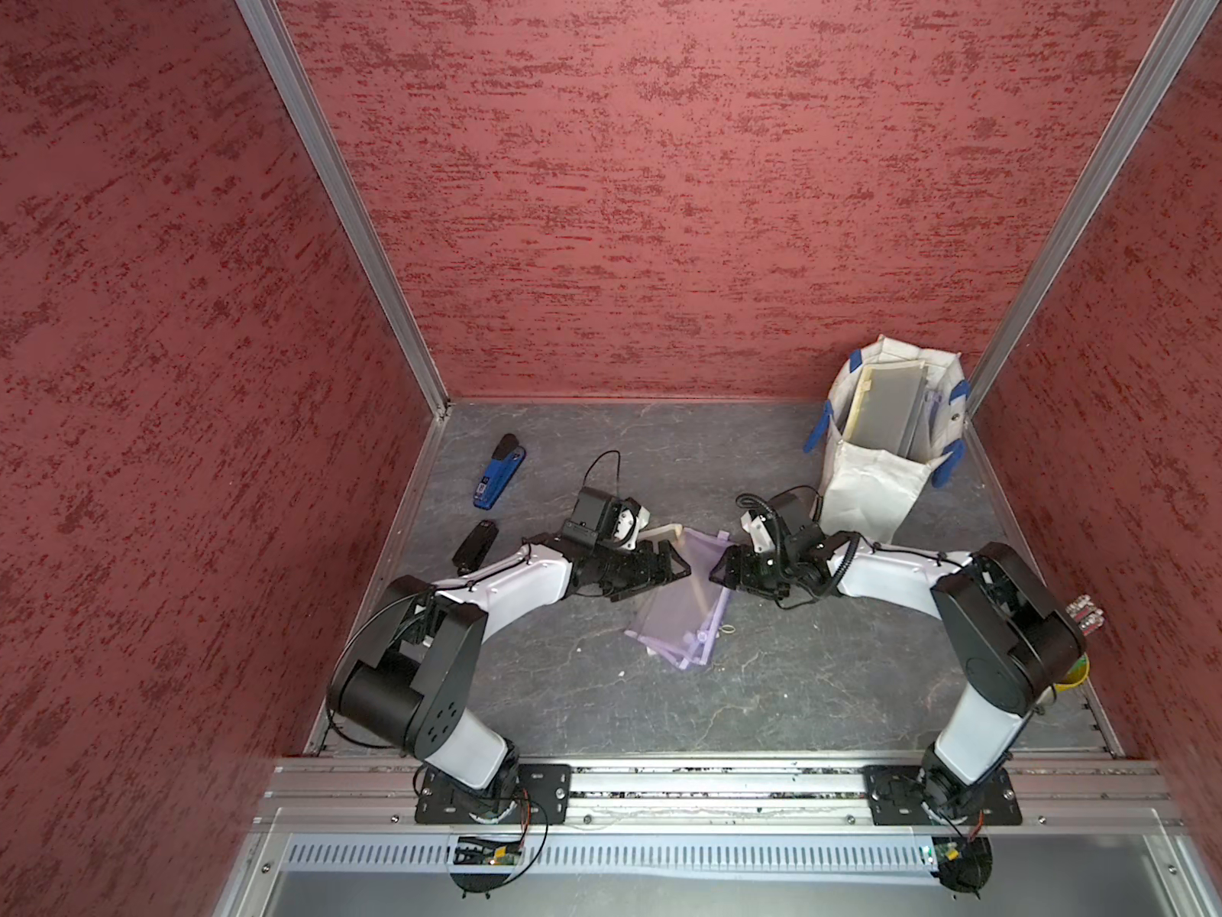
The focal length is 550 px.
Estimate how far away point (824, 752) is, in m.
0.801
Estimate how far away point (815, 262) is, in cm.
99.1
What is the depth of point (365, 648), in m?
0.467
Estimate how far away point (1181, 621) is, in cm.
74.2
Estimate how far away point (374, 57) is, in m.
0.762
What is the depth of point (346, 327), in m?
0.926
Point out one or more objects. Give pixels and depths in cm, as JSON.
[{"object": "aluminium front rail", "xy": [1058, 794], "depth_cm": 76.9}, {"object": "blue black stapler", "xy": [509, 455], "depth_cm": 110.5}]
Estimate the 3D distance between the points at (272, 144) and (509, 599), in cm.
72.2
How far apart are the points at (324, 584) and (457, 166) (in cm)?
69.3
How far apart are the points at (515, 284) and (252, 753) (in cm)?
81.9
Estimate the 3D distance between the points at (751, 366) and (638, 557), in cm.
54.4
